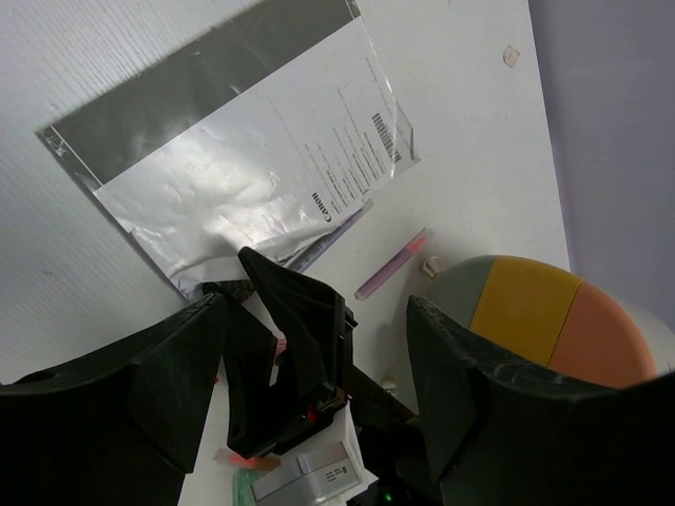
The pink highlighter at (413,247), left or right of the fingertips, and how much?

right by 4.0 inches

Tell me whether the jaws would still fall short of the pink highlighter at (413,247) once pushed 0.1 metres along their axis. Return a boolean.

true

